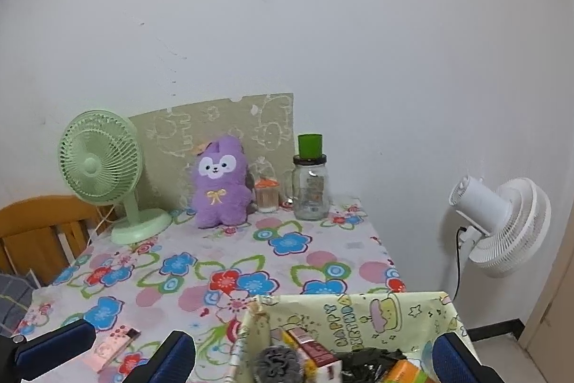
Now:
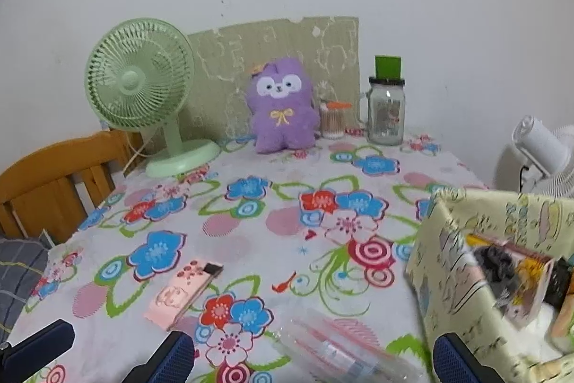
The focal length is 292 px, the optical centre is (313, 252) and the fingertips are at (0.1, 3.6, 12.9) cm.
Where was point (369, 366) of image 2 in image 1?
out of view
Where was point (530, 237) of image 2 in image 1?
[364, 330]
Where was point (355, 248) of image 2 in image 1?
[233, 326]
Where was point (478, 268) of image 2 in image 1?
[237, 368]
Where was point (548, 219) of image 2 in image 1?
[382, 314]
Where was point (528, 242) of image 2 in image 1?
[362, 334]
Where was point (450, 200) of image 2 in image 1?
[265, 305]
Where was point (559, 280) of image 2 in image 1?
[379, 372]
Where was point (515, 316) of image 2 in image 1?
out of view
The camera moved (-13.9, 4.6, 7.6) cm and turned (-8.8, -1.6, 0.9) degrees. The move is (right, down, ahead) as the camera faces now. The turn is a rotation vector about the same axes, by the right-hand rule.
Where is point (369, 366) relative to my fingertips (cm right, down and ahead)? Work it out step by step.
Same point in image 1: out of view, so can't triangulate
Depth ≈ 18.4 cm
Right of the camera ≈ 3.8 cm
Down from the camera ≈ 7.7 cm
From the fingertips = (right, down, depth) - fingertips = (3.8, 7.7, 18.4) - (0.1, 3.6, 12.9) = (3.7, 4.1, 5.5) cm
Would the fingertips close on that exact spot? no
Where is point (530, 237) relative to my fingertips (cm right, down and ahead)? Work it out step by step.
Same point in image 1: (364, 330)
Lens distortion: too large to triangulate
Depth ≈ 21.3 cm
Right of the camera ≈ 20.0 cm
Down from the camera ≈ -1.3 cm
From the fingertips = (right, down, depth) - fingertips = (20.0, -1.3, 21.3) - (0.1, 3.6, 12.9) = (19.9, -4.9, 8.4) cm
Would the fingertips close on that exact spot? no
